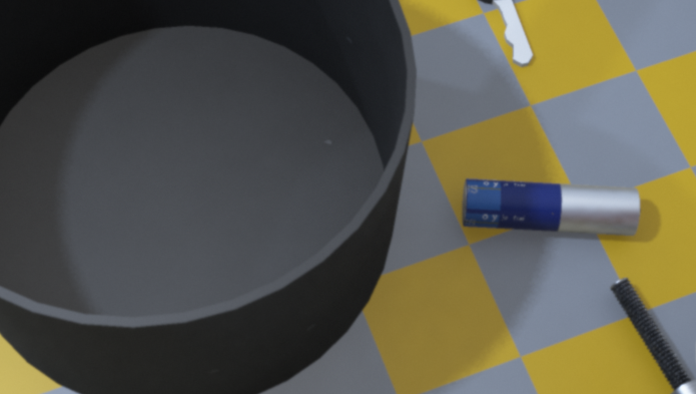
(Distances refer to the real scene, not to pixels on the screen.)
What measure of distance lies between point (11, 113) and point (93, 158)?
0.040 metres

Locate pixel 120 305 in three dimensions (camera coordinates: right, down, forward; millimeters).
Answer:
(-83, 40, 452)

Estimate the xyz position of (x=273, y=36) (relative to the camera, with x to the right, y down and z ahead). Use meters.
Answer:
(-0.030, -0.065, 0.499)

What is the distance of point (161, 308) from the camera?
45.1 centimetres

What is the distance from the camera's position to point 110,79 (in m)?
0.494

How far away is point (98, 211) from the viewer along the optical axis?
468 millimetres

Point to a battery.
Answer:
(550, 207)

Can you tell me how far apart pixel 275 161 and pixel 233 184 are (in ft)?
0.062

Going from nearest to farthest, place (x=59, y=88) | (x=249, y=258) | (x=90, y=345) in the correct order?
(x=90, y=345), (x=249, y=258), (x=59, y=88)

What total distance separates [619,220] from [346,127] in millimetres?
112

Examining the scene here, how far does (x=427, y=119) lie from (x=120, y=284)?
13.7cm

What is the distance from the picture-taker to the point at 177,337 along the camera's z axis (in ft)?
1.195

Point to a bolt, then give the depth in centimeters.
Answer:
[660, 350], 44.2 centimeters

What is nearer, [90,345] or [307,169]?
[90,345]

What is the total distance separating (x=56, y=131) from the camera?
0.483 meters

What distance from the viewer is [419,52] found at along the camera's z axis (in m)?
0.507

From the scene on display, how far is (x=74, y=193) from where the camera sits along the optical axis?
0.471 metres

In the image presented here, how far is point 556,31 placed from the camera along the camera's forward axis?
0.512 meters
